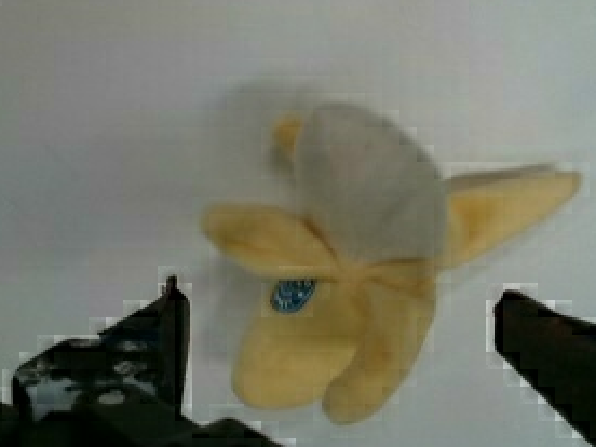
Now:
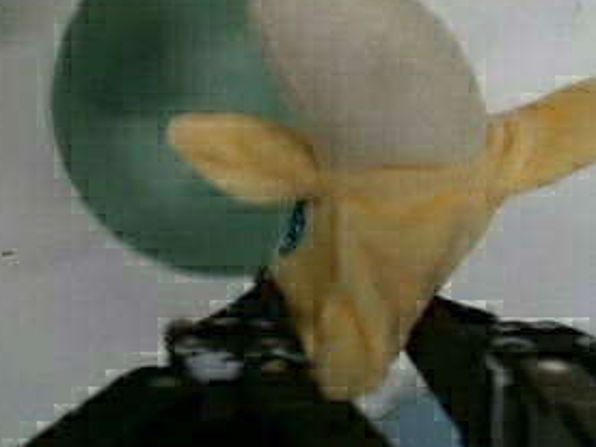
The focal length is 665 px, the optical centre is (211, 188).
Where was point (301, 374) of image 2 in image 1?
on the gripper
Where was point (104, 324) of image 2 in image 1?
out of view
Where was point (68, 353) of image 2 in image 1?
out of view
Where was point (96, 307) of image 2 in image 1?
out of view
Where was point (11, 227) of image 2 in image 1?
out of view
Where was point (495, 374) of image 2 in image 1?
on the gripper
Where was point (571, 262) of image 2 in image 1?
out of view
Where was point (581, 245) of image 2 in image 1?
out of view
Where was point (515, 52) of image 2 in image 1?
out of view
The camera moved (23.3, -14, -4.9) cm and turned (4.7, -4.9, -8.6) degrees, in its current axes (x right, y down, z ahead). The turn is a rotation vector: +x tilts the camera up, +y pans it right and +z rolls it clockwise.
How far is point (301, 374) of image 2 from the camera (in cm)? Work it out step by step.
Same point in image 1: it moves with the camera, so can't triangulate
Depth by eye ≈ 11.2 cm
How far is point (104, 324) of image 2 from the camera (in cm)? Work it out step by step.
Same point in image 1: out of view, so can't triangulate
Depth by eye ≈ 28.4 cm
